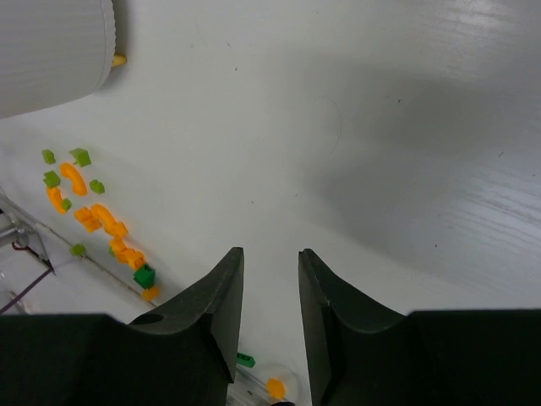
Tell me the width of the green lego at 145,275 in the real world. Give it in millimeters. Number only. 24
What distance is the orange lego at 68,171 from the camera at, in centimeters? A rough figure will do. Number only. 39
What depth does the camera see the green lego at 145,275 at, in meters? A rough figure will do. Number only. 0.39
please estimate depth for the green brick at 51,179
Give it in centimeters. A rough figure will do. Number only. 42
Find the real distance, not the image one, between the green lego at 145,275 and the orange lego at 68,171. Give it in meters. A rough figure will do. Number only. 0.15
